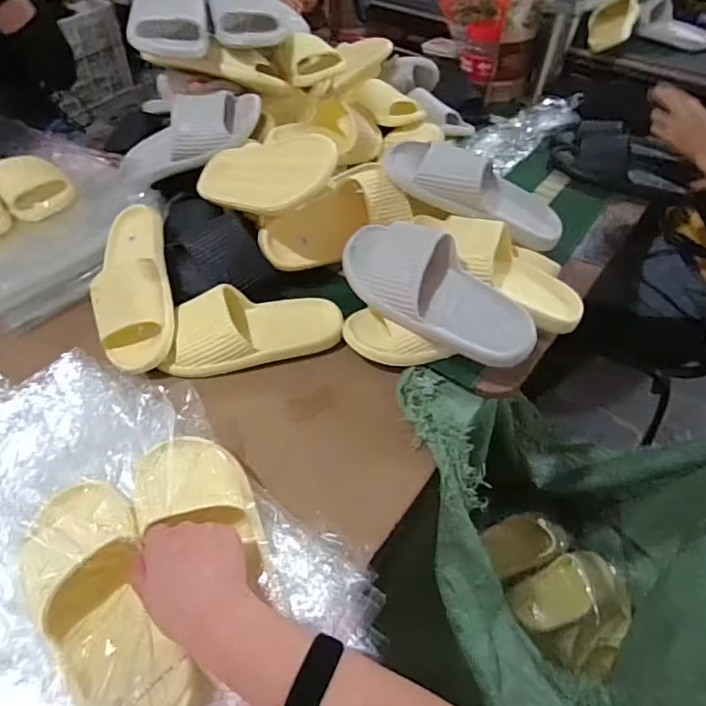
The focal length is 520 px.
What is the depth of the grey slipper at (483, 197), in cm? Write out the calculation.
Opposite edges: (385, 152), (561, 231)
Real size across the view ~ 27.2 cm
Size in the image = sqrt((561 - 385)**2 + (231 - 152)**2) = 193 px
Distance from the camera = focal length * real size / size in the image = 520 * 27.2 / 193 = 73.3 cm
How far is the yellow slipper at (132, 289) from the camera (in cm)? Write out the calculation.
Opposite edges: (124, 209), (145, 373)
Real size across the view ~ 22.1 cm
Size in the image = sqrt((145 - 124)**2 + (373 - 209)**2) = 165 px
Distance from the camera = focal length * real size / size in the image = 520 * 22.1 / 165 = 69.6 cm
